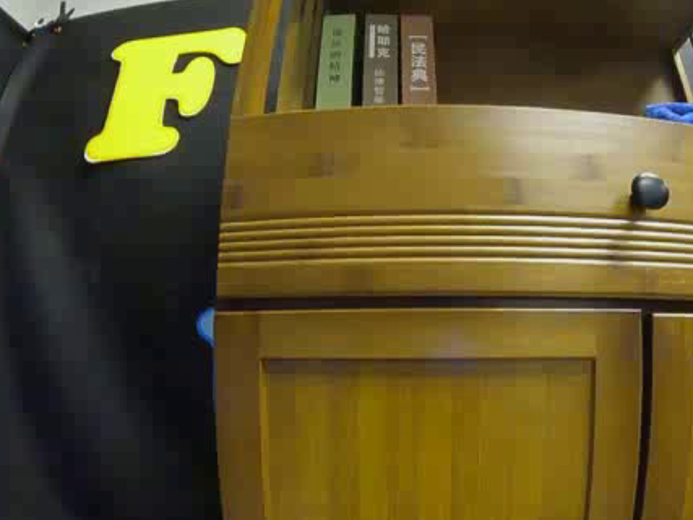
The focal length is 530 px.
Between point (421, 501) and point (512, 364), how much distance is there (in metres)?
0.116

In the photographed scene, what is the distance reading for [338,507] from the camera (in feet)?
0.980

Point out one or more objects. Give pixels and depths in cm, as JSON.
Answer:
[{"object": "shoe cabinet", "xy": [562, 249], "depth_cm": 30.8}, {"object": "round black knob", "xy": [649, 192], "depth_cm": 28.8}]

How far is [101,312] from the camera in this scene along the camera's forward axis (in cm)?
78.8

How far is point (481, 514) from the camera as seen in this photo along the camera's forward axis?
0.935ft

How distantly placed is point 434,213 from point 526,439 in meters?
0.173

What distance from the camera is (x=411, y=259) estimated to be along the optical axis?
0.321 m

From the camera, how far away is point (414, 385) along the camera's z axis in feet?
1.012

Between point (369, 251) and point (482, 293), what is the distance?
7.6cm

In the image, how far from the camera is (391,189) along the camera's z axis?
0.335m

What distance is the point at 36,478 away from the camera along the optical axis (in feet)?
2.335

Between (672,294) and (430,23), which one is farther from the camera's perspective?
(430,23)

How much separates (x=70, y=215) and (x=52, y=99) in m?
0.296

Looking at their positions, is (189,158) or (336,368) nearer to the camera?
(336,368)

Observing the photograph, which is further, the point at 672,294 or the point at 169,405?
the point at 169,405

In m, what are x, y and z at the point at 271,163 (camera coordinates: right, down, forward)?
(-0.052, -0.077, 0.352)

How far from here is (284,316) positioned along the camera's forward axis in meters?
0.323

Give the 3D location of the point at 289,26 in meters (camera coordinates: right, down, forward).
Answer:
(-0.069, -0.305, 0.538)
